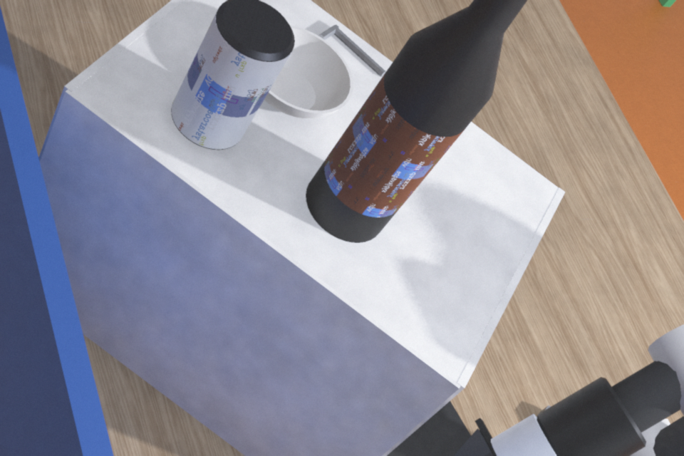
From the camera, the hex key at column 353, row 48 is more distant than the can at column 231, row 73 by 22.4 centimeters.
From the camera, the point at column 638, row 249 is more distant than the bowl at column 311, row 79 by 54.2 centimeters.
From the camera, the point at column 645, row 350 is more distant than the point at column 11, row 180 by 62.0 centimeters.
